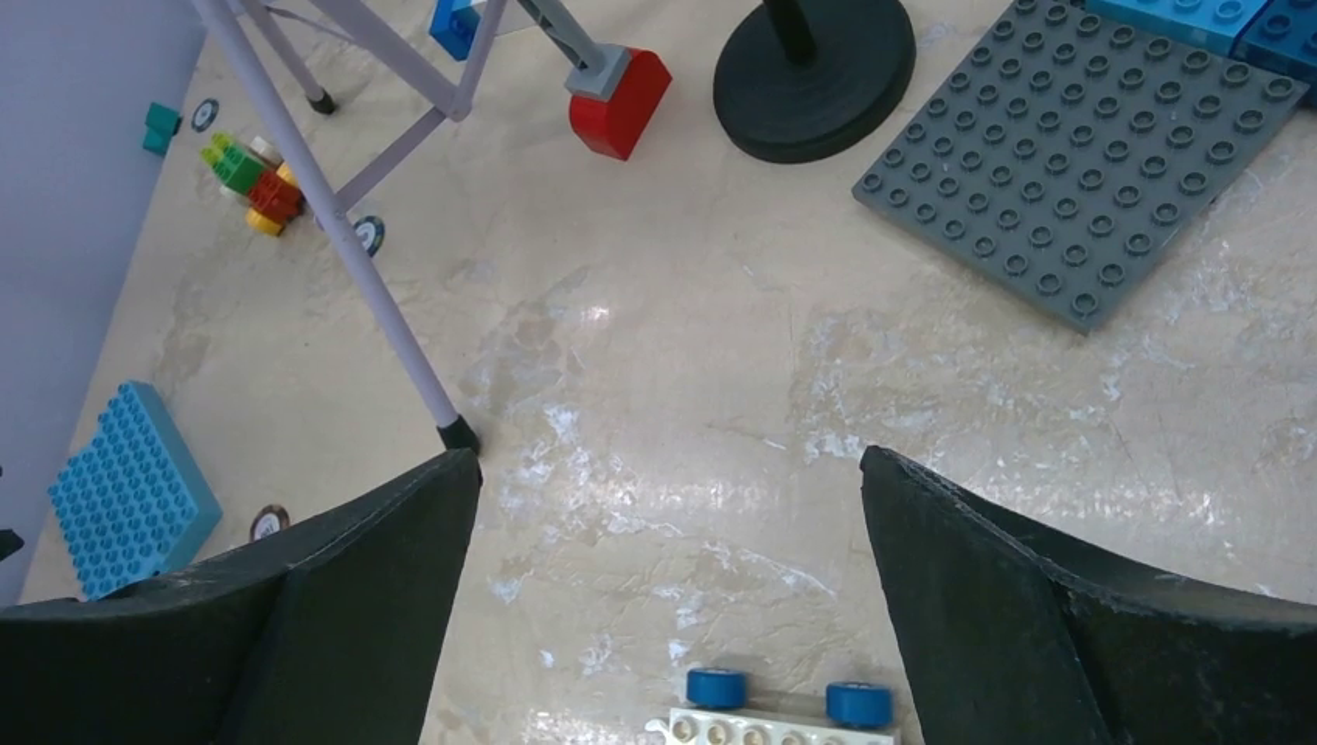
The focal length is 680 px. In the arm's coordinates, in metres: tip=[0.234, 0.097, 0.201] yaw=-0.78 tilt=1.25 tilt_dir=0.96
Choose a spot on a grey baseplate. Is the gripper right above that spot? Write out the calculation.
Grey baseplate: at (1091, 128)
Spot straight below the gripper: (854, 585)
Gap right in the picture ≈ 0.132 m
Gap up in the picture ≈ 0.182 m
Picture right, in the arm's axes = (cos(yaw), sin(yaw)) = (cos(-0.78), sin(-0.78)) = (0.711, -0.703)
Picture up, in the arm's axes = (-sin(yaw), cos(yaw)) = (0.703, 0.711)
Move = gap right × picture right + gap up × picture up = 0.132 × (0.711, -0.703) + 0.182 × (0.703, 0.711) = (0.222, 0.037) m
New position = tip + move = (0.234, 0.097) + (0.222, 0.037) = (0.456, 0.134) m
Length of the move = √(0.222² + 0.037²) = 0.225 m
Lined up (within 0.02 m)? 0.225 ≥ 0.02, so no
